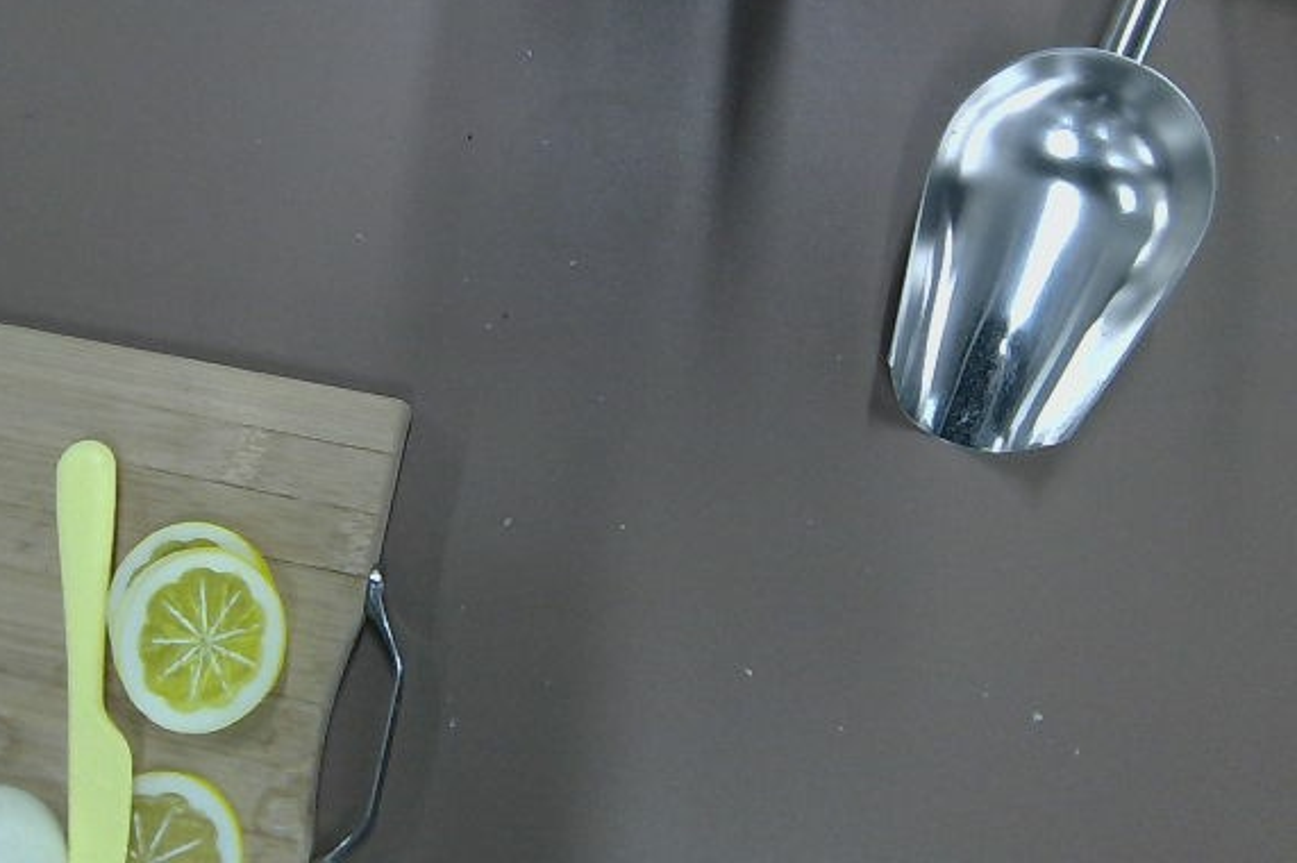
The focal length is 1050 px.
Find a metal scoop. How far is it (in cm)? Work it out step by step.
Position in the image: (1073, 176)
Endpoints: (991, 80), (1206, 220)
Size in the image = sqrt((1206 - 991)**2 + (220 - 80)**2) = 257 px
Real size ~ 8.9 cm
Depth = focal length * real size / size in the image = 1050 * 8.9 / 257 = 36.4 cm
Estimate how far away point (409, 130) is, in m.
0.429
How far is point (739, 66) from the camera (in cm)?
43.1
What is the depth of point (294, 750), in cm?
36.3
